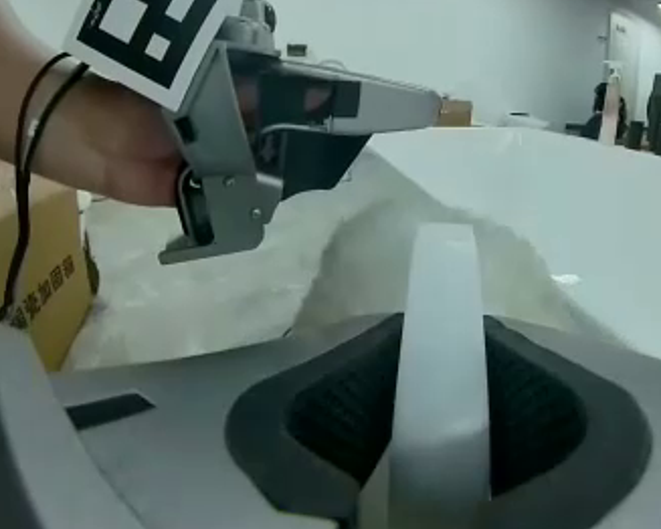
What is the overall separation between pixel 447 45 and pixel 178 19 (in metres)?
3.386

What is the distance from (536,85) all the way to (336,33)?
2553 mm

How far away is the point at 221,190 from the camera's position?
0.159m

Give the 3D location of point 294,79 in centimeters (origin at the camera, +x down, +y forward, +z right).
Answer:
(-8.7, 13.6, -2.3)

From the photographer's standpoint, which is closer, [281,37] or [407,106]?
[407,106]

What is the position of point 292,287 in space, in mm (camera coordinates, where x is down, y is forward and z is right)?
(83, 1178, -137)

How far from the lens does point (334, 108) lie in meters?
0.146

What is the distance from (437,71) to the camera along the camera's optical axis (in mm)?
2588

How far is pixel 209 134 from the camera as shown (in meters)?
0.137

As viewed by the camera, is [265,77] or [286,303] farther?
[286,303]

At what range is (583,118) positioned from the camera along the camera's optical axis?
2945 millimetres

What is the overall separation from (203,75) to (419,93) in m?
0.113

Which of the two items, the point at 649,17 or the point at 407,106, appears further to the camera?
the point at 649,17

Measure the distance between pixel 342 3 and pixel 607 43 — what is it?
155.37 inches

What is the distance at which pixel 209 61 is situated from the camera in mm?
116

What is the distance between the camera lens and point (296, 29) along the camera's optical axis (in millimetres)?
2355

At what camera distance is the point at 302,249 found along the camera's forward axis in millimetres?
1429

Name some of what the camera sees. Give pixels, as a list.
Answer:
- handle (441, 366)
